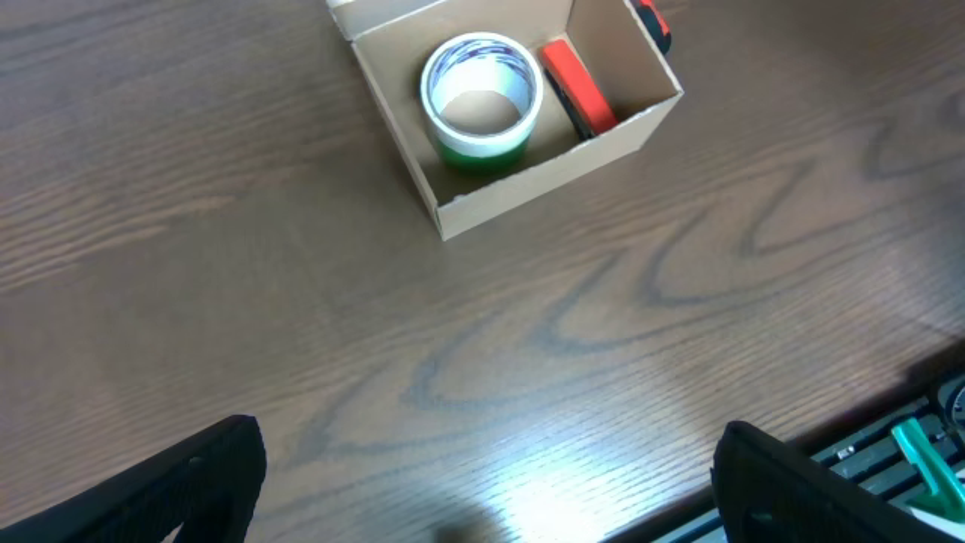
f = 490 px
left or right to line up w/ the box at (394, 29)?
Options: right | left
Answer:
left
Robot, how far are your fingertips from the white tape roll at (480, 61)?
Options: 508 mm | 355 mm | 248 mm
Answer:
355 mm
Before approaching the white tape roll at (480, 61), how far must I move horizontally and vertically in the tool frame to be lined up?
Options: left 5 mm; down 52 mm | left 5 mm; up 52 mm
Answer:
left 5 mm; up 52 mm
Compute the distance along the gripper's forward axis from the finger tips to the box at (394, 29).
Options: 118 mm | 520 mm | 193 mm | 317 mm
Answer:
317 mm
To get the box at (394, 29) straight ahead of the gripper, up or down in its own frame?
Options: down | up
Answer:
up
